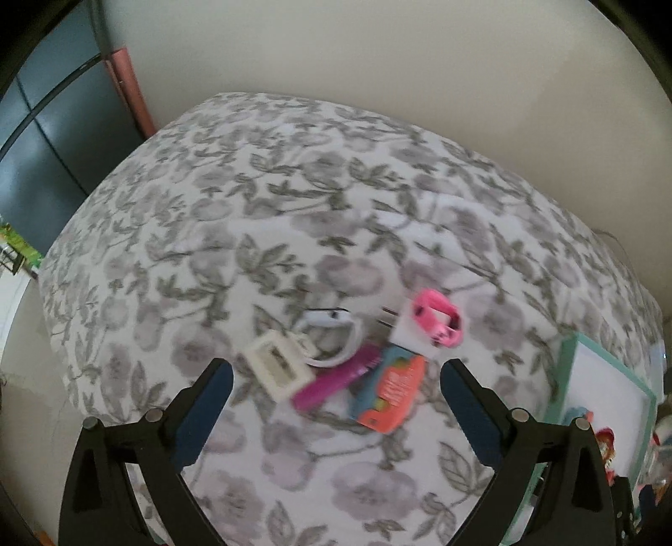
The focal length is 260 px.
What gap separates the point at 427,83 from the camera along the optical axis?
31.2 centimetres

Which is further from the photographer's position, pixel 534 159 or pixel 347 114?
pixel 347 114

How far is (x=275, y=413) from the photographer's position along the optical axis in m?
0.197

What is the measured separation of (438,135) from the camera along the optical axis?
35.9cm

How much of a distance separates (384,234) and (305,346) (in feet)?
0.473

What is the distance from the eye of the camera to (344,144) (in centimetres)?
34.9

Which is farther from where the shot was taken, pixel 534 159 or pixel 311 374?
pixel 534 159

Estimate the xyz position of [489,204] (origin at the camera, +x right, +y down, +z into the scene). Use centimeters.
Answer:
(20.8, -11.4, 28.9)

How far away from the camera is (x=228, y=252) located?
0.878 ft

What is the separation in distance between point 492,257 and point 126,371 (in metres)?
0.436

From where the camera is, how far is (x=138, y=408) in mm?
192

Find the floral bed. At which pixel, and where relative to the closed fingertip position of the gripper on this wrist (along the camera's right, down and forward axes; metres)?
(294,210), offset (-0.047, -0.127, 0.161)

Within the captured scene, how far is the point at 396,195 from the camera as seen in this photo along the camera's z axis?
0.966ft

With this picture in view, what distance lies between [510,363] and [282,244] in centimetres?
26.7

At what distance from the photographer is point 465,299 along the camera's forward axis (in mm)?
233

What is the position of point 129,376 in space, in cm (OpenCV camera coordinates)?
(-22.9, 9.7, 20.7)

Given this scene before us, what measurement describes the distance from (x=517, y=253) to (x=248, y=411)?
13.20 inches

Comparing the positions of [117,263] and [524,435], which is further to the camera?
[117,263]
